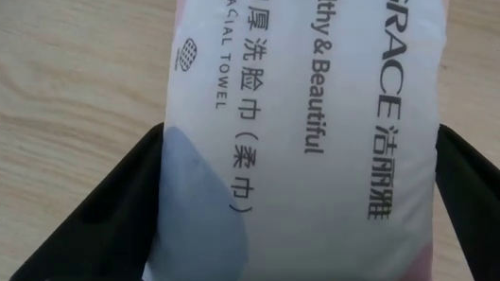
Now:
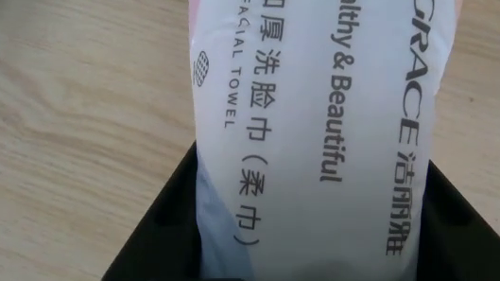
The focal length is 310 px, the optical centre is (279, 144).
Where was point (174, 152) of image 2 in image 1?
[143, 131]
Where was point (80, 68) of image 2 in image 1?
[48, 50]
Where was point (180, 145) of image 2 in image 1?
[152, 124]
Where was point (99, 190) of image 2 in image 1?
[72, 173]
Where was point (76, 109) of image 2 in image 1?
[45, 92]
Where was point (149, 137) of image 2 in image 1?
[121, 117]
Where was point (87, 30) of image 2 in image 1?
[54, 12]
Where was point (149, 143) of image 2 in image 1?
[121, 123]
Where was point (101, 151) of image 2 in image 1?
[73, 134]
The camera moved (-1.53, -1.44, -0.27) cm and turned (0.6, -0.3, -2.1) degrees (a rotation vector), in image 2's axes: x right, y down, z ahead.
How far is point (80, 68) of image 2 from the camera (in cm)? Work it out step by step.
Match in image 1: (48, 50)
Lens distortion: small
Corrected for the turn = (48, 50) rotated by (-0.6, 0.3, 2.1) degrees = (55, 46)
Disparity in x = 55 − 80 = -25 px
Pixels from centre = 55 − 279 = -224 px
Depth = (focal length × move right − pixels from centre × move ahead) / disparity = (310 × (-1.53) − (-224) × (-0.27)) / (-25) = (-474.3 − 60.48) / (-25) = -534.78 / (-25) = 21.4 cm
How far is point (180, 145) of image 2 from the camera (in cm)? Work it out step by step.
Match in image 1: (152, 124)
Lens distortion: small
Corrected for the turn = (152, 124) rotated by (-0.6, 0.3, 2.1) degrees = (155, 123)
Disparity in x = 155 − 180 = -25 px
Pixels from centre = 155 − 279 = -124 px
Depth = (focal length × move right − pixels from centre × move ahead) / disparity = (310 × (-1.53) − (-124) × (-0.27)) / (-25) = (-474.3 − 33.48) / (-25) = -507.78 / (-25) = 20.3 cm
